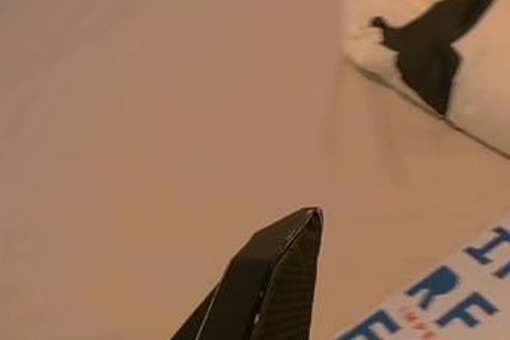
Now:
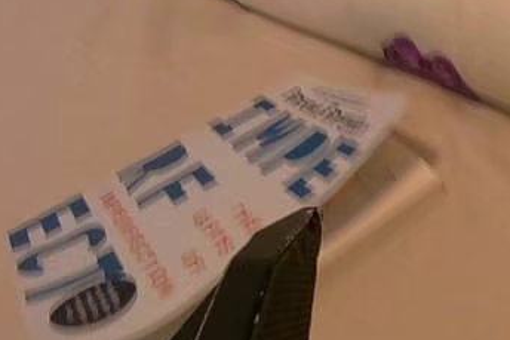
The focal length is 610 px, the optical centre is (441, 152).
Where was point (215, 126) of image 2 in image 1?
[469, 251]
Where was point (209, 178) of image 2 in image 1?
[493, 308]
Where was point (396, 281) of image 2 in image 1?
out of view
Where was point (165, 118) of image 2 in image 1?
[424, 238]
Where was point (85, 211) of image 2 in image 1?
[396, 326]
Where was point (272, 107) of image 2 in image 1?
out of view
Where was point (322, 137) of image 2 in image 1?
out of view
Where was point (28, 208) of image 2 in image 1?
[340, 315]
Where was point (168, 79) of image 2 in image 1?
[413, 198]
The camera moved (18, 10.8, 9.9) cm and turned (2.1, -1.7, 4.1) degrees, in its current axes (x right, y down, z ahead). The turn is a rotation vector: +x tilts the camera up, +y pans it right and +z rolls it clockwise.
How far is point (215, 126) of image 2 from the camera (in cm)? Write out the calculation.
Match in image 1: (469, 251)
Lens distortion: small
Without the rotation = (469, 251) rotated by (-2.1, 1.7, -4.1) degrees = (495, 271)
Shift in x = 495 - 215 = 280 px
Pixels from centre = 495 - 441 = 54 px
Depth = (focal length * move right - pixels from centre * move ahead) / shift = (610 * 18 - 54 * 9.9) / 280 = (10980 - 534.6) / 280 = 10445.4 / 280 = 37.3 cm
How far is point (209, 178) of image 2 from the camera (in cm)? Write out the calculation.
Match in image 1: (493, 308)
Lens distortion: small
Without the rotation = (493, 308) rotated by (-2.1, 1.7, -4.1) degrees = (524, 328)
Shift in x = 524 - 209 = 315 px
Pixels from centre = 524 - 441 = 83 px
Depth = (focal length * move right - pixels from centre * move ahead) / shift = (610 * 18 - 83 * 9.9) / 315 = (10980 - 821.7) / 315 = 10158.3 / 315 = 32.2 cm
